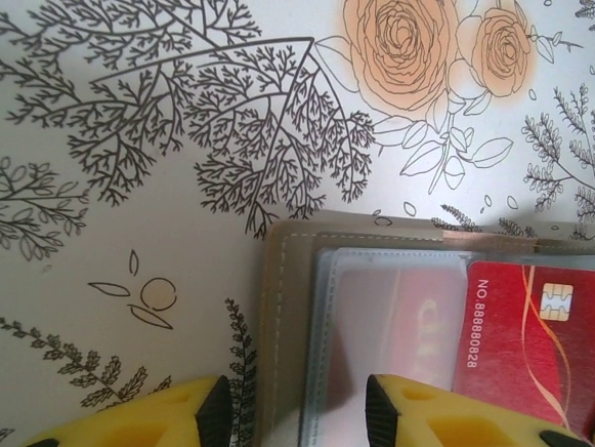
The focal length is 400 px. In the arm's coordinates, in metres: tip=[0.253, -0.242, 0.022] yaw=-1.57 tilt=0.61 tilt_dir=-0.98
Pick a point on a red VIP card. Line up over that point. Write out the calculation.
Red VIP card: pixel (536, 353)
Where the gripper would land: (288, 385)
Gap right in the image ≈ 0.070 m
Gap up in the image ≈ 0.000 m
Image right, in the arm's axes = (cos(yaw), sin(yaw)) = (cos(-1.57), sin(-1.57)) = (0.001, -1.000)
Image up, in the arm's axes = (-sin(yaw), cos(yaw)) = (1.000, 0.001)
Move = gap right * image right + gap up * image up = 0.070 * (0.001, -1.000) + 0.000 * (1.000, 0.001) = (0.000, -0.070) m
Goal = tip + move = (0.253, -0.242) + (0.000, -0.070) = (0.253, -0.312) m
Distance to move = sqrt(0.000^2 + (-0.070)^2) = 0.070 m
Lined up to begin with (within 0.02 m)? 0.070 >= 0.02, so no
